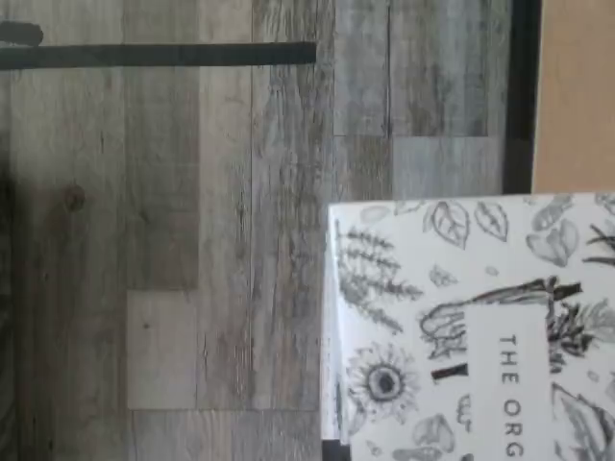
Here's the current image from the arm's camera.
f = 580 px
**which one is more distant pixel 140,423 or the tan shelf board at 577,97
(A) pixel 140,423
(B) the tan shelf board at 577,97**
A

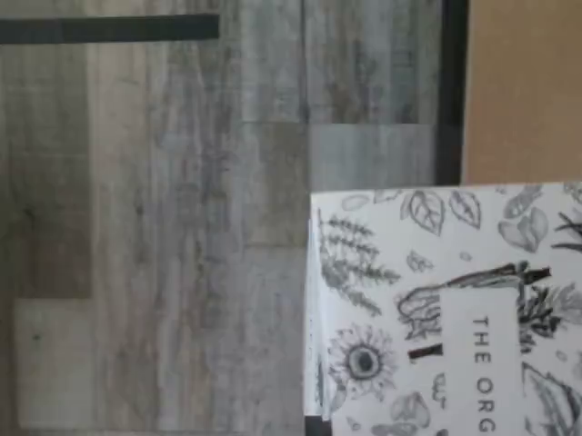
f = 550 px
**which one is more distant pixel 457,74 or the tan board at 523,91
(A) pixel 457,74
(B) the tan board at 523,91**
A

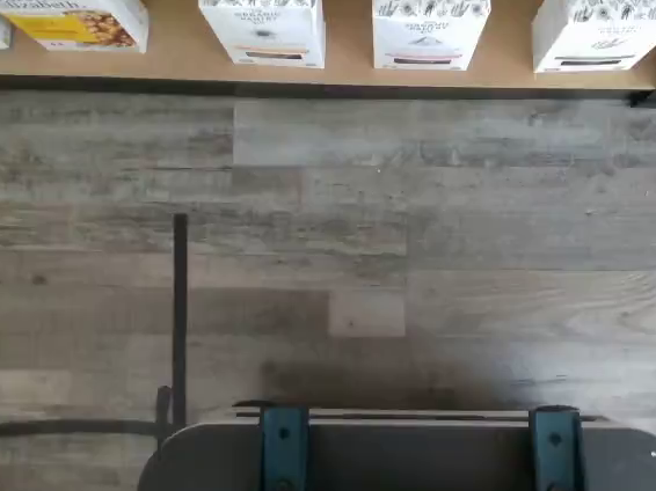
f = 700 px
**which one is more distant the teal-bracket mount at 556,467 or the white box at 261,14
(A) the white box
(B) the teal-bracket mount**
A

